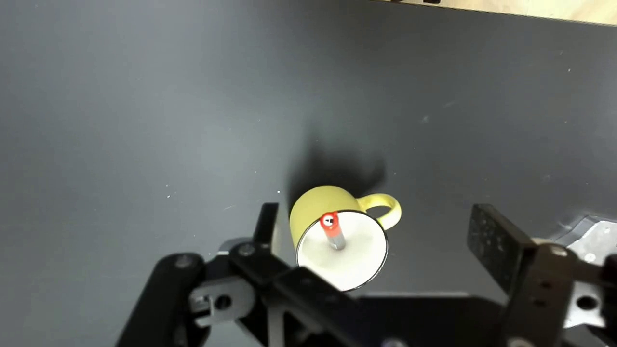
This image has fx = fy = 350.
the marker @ x=332, y=229 compared to the spot at x=257, y=115, nearer: the marker @ x=332, y=229
farther from viewpoint the spot at x=100, y=246 vs the spot at x=516, y=207: the spot at x=516, y=207
the spot at x=110, y=206 depth (from camera): 37.9 centimetres
